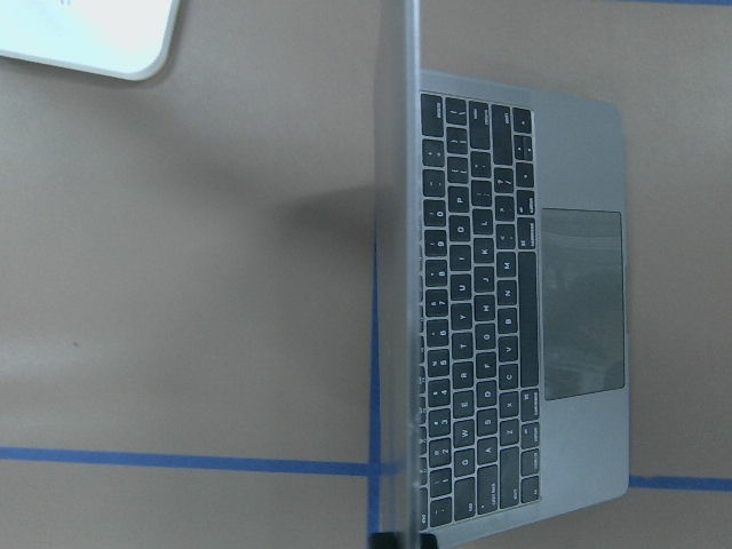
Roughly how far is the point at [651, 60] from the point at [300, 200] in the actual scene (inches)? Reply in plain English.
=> Roughly 12.6 in in a straight line.
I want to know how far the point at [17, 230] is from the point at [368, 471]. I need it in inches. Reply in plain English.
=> My estimate is 13.9 in.
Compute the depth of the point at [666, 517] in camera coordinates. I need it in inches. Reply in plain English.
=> The camera is 16.4 in from the point at [666, 517].
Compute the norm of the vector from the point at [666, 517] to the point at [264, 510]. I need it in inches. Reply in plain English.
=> Roughly 12.5 in in a straight line.
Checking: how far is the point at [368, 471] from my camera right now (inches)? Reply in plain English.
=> Estimated at 16.5 in.
